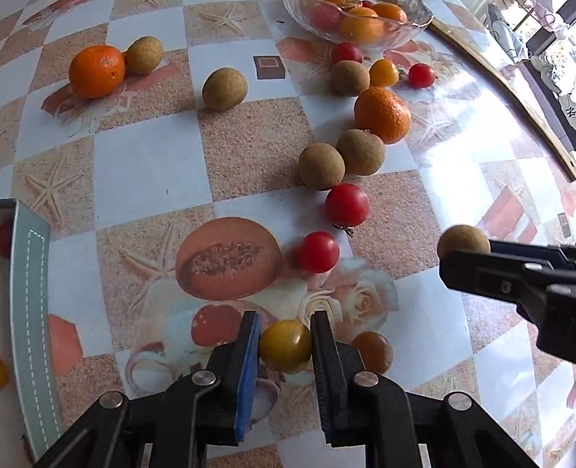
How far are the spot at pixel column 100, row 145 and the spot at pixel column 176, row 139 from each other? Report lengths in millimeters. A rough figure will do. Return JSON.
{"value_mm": 48}
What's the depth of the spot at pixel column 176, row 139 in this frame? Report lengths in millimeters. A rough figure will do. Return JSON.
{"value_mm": 160}
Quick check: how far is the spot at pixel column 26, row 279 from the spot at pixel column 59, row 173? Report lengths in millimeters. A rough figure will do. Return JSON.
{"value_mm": 70}
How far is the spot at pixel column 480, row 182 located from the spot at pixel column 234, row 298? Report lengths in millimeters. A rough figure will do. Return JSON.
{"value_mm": 193}
